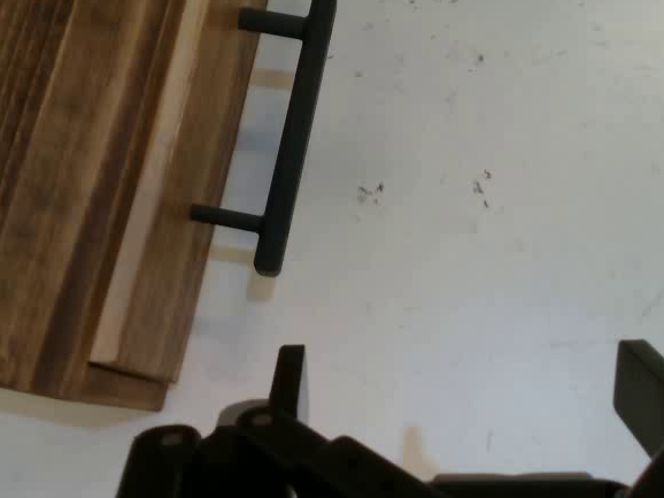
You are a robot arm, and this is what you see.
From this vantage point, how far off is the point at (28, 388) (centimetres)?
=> 30.3
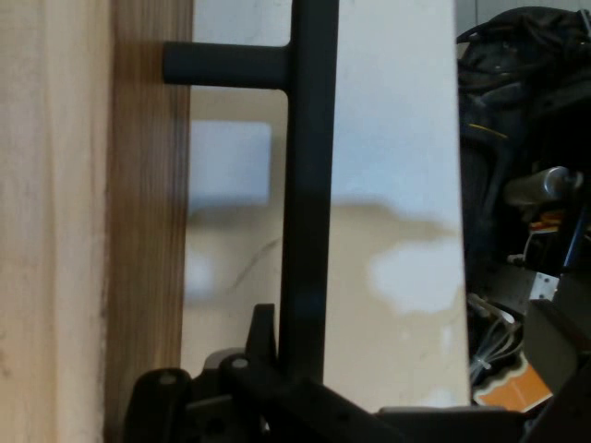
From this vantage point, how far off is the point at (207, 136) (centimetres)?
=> 24.7
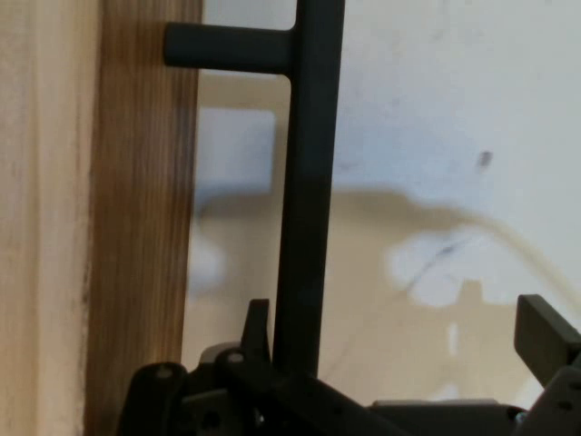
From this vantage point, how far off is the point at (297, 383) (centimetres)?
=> 10.9
